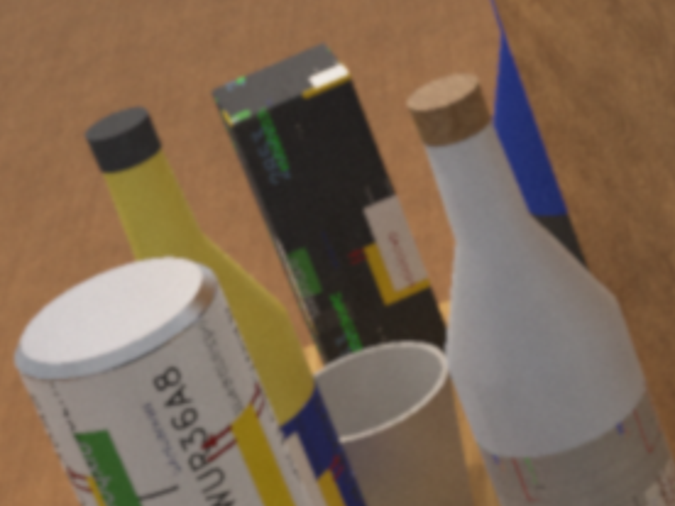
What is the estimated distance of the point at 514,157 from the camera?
1195 millimetres

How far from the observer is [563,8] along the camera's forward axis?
106.4 cm

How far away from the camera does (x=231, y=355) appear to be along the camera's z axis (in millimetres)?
830

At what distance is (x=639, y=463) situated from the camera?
3.326 ft

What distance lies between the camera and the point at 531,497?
3.334 ft

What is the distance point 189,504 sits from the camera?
82.7 centimetres

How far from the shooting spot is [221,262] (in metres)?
1.099

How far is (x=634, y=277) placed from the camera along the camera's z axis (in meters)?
1.141
